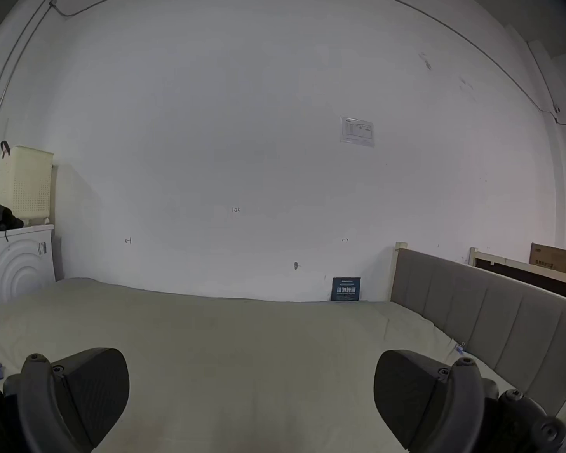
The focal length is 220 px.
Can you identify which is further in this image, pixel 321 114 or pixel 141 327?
pixel 321 114

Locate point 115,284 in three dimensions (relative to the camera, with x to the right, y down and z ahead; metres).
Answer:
(-1.025, 0.346, 1.066)

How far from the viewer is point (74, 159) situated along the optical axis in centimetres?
99.8

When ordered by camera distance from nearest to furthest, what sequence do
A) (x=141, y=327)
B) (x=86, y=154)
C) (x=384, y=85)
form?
(x=141, y=327) → (x=86, y=154) → (x=384, y=85)

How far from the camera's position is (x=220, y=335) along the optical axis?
70.3 cm

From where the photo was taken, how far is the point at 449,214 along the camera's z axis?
1.30 metres

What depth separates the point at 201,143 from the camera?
1108 millimetres

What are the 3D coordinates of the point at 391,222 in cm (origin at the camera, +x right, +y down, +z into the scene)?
(65.7, -3.0, 124.8)

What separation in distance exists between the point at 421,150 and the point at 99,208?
2.10 meters

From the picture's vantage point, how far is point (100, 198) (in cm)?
103.9

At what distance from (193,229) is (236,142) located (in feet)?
1.74

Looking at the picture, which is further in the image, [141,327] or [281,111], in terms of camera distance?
[281,111]

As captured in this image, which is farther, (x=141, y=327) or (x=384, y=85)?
(x=384, y=85)

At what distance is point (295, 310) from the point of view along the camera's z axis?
3.267ft

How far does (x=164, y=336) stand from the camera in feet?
2.05

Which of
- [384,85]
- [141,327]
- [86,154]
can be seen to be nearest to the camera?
[141,327]

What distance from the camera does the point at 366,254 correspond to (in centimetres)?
123.5

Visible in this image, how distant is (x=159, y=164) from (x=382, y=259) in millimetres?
1412

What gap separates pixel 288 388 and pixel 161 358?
38.0 cm

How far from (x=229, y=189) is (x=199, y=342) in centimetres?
76.8

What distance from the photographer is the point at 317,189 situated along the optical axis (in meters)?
1.19

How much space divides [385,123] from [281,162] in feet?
2.42

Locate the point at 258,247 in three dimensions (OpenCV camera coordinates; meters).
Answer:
(-0.131, 0.110, 1.161)
